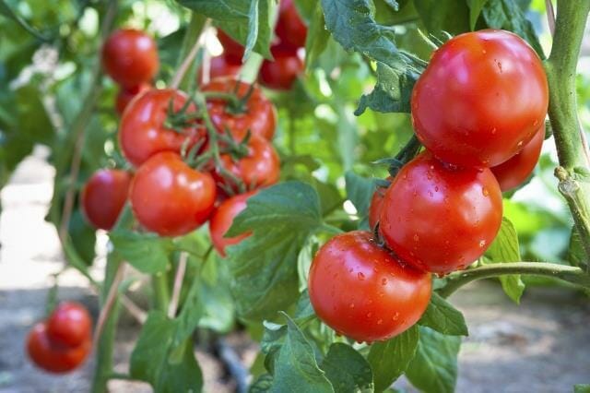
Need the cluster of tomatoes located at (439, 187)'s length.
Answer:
0.175 meters
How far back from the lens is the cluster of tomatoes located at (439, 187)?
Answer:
0.652 meters
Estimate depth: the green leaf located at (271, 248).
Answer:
0.873 meters
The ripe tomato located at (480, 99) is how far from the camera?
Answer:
0.626 meters
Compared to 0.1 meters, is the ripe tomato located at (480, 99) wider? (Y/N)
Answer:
N
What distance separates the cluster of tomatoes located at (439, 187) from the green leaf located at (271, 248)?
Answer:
0.243 meters
